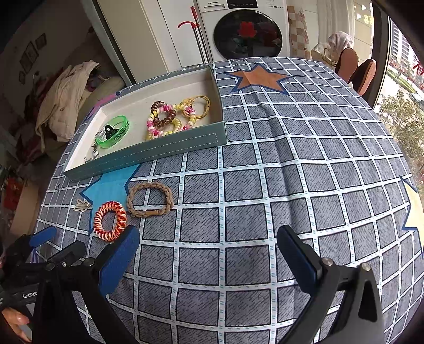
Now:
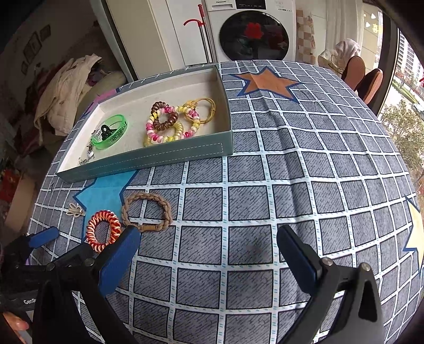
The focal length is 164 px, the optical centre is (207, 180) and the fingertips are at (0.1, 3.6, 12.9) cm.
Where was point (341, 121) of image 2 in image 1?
[331, 108]
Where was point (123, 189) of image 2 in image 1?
[127, 182]
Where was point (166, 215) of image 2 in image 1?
[168, 200]
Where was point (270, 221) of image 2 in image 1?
[263, 200]
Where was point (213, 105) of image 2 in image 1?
[208, 101]
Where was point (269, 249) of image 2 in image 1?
[263, 226]
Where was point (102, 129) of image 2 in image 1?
[106, 129]
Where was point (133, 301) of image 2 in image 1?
[138, 284]
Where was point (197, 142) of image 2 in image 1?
[193, 133]
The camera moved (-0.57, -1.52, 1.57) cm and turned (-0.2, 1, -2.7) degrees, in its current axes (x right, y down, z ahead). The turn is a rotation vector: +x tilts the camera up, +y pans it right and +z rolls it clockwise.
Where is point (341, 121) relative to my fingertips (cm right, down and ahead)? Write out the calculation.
Same point in image 1: (331, 108)
Lens distortion: too large to triangulate
Depth ≈ 17.8 cm
Right of the camera ≈ 21.1 cm
Down from the camera ≈ -9.4 cm
From the fingertips = (right, down, depth) - fingertips = (21.1, -9.4, 17.8) - (0.1, 3.6, 12.9) = (21.0, -13.0, 4.9) cm
Between the fingers? no
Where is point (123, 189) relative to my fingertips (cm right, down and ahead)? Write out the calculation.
Same point in image 1: (127, 182)
Lens distortion: too large to triangulate
Depth ≈ 18.1 cm
Right of the camera ≈ -10.3 cm
Down from the camera ≈ 1.1 cm
From the fingertips = (right, down, depth) - fingertips = (-10.3, 1.1, 18.1) - (0.1, 3.6, 12.9) = (-10.4, -2.5, 5.2) cm
Between the fingers? no
